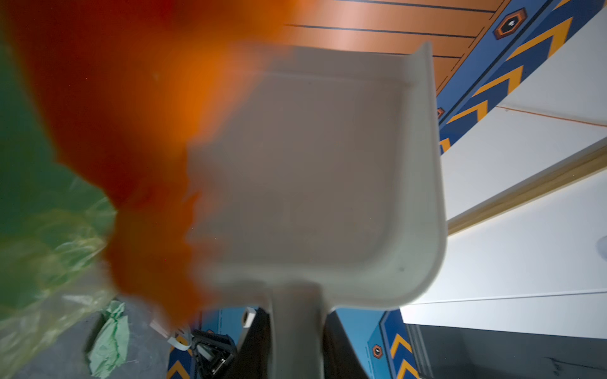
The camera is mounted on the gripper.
[request] From the camera's point of view, is the spot at pixel (477,36) more than 11 inches away? Return a boolean.
[reply] True
[request] In terms of distance to the camera, which is greater: the spot at pixel (332,327) or the spot at pixel (484,66)?
[reply] The spot at pixel (484,66).
[request] Find the depth of the spot at pixel (459,82). Measure in inches.
[reply] Around 18.2 inches.
[request] For the spot at pixel (336,315) and the spot at pixel (457,50), whose distance to the camera is larger?
[reply] The spot at pixel (457,50).
[request] Under 20 inches from the camera, the spot at pixel (148,351)? Return a boolean.
[reply] False
